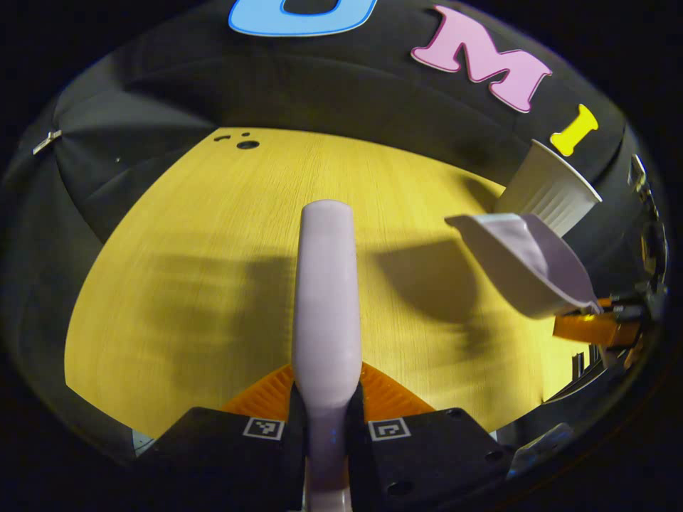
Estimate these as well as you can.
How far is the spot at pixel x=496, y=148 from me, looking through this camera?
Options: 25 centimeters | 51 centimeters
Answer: 51 centimeters
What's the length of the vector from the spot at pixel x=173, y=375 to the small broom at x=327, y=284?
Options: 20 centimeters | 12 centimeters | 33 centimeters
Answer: 20 centimeters
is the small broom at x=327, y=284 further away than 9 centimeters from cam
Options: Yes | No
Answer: Yes
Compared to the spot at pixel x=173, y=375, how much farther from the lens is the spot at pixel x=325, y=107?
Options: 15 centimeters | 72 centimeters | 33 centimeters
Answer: 33 centimeters
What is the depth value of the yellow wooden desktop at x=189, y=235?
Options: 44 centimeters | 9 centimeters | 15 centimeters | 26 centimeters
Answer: 26 centimeters
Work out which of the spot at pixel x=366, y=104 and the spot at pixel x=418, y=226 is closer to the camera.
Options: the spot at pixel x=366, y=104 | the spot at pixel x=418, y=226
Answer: the spot at pixel x=418, y=226
